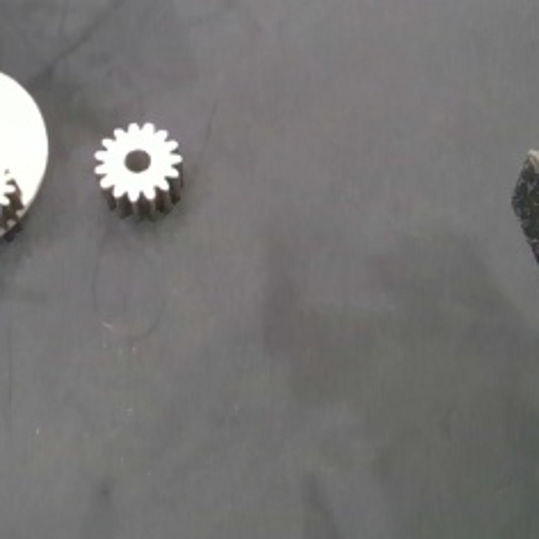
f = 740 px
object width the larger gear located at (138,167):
4.8 cm.
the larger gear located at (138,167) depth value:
44.1 cm.
